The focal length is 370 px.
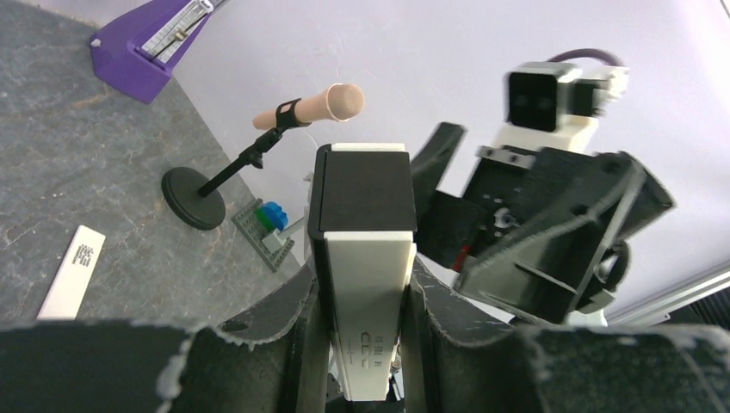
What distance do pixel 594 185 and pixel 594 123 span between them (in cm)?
8.2

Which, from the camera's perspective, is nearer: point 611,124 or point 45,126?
point 45,126

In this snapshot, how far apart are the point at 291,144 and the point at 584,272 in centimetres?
69.2

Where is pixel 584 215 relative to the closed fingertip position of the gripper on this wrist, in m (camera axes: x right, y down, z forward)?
(0.111, -0.015, 0.038)

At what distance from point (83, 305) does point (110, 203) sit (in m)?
0.14

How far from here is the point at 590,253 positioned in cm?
19.6

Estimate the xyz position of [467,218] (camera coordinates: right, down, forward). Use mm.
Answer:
(68, 9, 261)

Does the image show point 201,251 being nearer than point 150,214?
No

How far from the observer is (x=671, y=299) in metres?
0.75

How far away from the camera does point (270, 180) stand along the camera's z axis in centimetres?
82.2

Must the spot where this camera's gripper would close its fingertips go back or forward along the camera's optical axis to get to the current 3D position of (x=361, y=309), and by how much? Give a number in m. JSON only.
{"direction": "back", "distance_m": 0.045}

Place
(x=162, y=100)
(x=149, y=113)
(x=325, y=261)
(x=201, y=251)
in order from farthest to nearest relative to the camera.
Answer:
(x=162, y=100), (x=149, y=113), (x=201, y=251), (x=325, y=261)

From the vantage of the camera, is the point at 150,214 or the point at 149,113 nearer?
the point at 150,214

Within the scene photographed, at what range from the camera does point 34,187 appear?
0.39m

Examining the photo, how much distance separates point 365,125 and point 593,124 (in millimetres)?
558

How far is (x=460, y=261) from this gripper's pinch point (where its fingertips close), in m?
0.12

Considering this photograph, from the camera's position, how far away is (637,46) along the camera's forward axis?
0.68 metres

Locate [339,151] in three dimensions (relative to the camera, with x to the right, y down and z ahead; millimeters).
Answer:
(-7, -13, 89)

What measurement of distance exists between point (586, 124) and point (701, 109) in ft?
2.13

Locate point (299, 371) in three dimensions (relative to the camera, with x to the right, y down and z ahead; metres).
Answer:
(-0.013, 0.029, 0.065)

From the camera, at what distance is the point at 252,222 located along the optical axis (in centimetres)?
71.6

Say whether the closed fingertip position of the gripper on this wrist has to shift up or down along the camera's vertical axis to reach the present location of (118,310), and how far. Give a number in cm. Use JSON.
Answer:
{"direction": "down", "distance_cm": 9.2}

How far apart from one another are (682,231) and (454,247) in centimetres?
73.9

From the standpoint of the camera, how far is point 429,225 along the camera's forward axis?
0.28 metres

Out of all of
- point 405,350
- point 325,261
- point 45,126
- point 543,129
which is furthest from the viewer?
point 45,126

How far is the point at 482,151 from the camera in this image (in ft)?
0.92

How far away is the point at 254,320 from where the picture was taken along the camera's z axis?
7.6 cm
